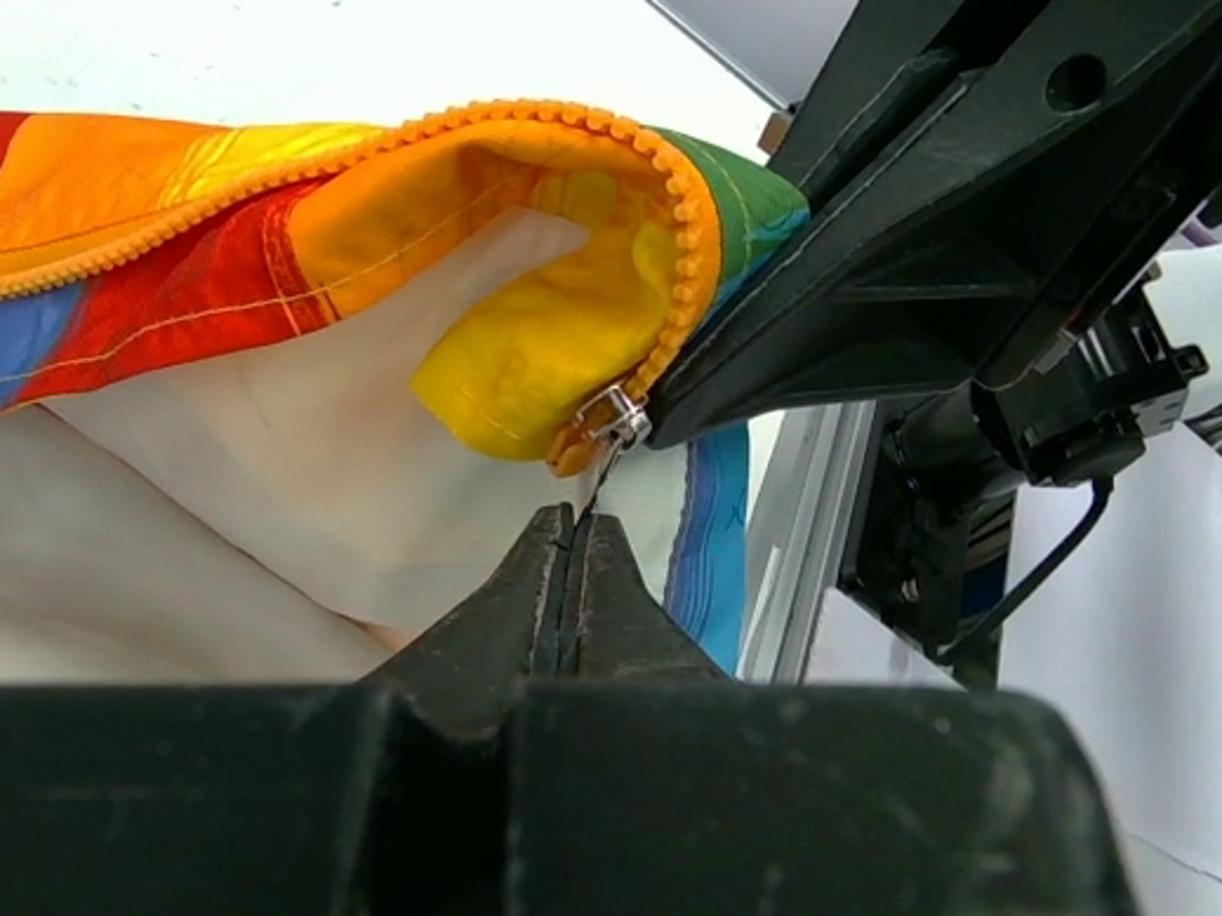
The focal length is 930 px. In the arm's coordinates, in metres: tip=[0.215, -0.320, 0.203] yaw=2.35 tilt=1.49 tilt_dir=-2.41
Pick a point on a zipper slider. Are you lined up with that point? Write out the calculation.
Zipper slider: at (611, 420)
Where the gripper would land if lowered vertically: (290, 779)
Offset right in the picture ≈ -0.004 m
Offset up in the picture ≈ 0.011 m
Picture right, in the arm's axes = (cos(yaw), sin(yaw)) = (cos(2.35), sin(2.35)) = (-0.703, 0.711)
Picture up, in the arm's axes = (-sin(yaw), cos(yaw)) = (-0.711, -0.703)
Move = offset right * picture right + offset up * picture up = -0.004 * (-0.703, 0.711) + 0.011 * (-0.711, -0.703) = (-0.005, -0.011) m
Goal = tip + move = (0.215, -0.320) + (-0.005, -0.011) = (0.210, -0.331) m
Length of the move = sqrt((-0.005)^2 + (-0.011)^2) = 0.012 m
Lined up (within 0.02 m)? 0.012 < 0.02, so yes
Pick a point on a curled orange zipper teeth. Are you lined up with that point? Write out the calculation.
Curled orange zipper teeth: at (469, 121)
Where the gripper would land if lowered vertically: (290, 779)
Offset right in the picture ≈ -0.038 m, after correcting for the viewing angle (in raw pixels, the point is right of the landing spot)
Offset up in the picture ≈ 0.037 m
Picture right, in the arm's axes = (cos(yaw), sin(yaw)) = (cos(2.35), sin(2.35)) = (-0.703, 0.711)
Picture up, in the arm's axes = (-sin(yaw), cos(yaw)) = (-0.711, -0.703)
Move = offset right * picture right + offset up * picture up = -0.038 * (-0.703, 0.711) + 0.037 * (-0.711, -0.703) = (0.000, -0.053) m
Goal = tip + move = (0.215, -0.320) + (0.000, -0.053) = (0.215, -0.373) m
Length of the move = sqrt(0.000^2 + (-0.053)^2) = 0.053 m
Lined up (within 0.02 m)? 0.053 >= 0.02, so no
